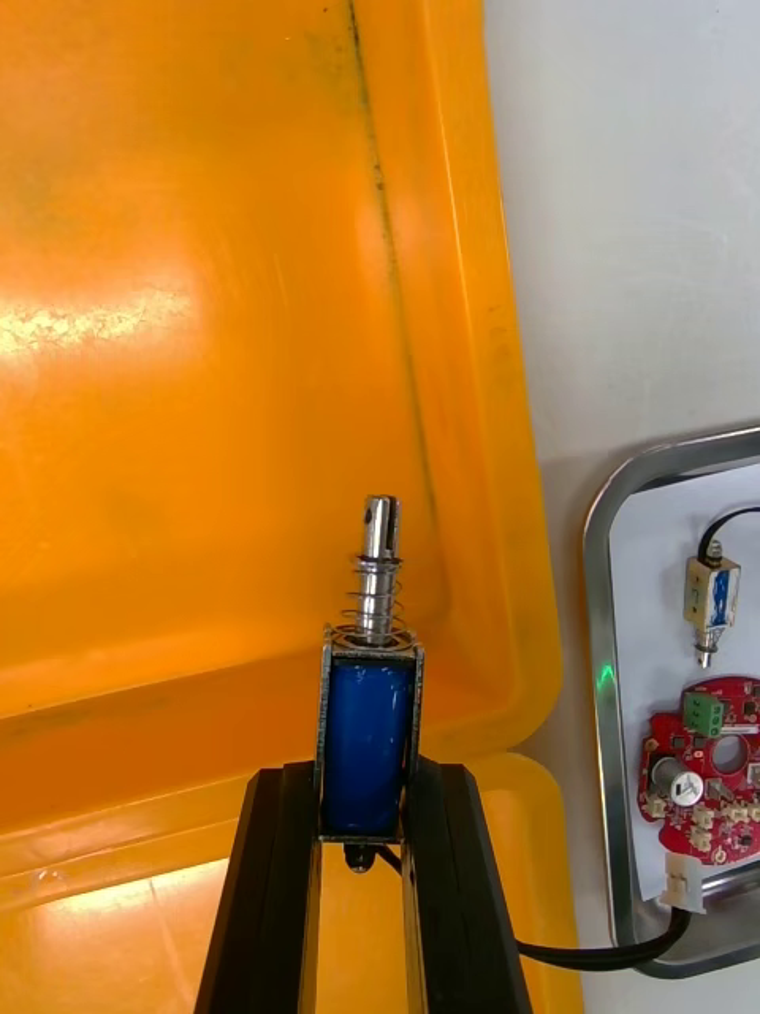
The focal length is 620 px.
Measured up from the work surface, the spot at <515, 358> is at 0.068 m.
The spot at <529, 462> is 0.067 m above the work surface.
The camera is 0.245 m above the work surface.
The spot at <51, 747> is 0.024 m above the work surface.
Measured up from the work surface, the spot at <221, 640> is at 0.000 m.
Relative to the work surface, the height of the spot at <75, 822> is 0.066 m.
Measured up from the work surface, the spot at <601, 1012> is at 0.000 m.
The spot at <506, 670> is 0.062 m above the work surface.
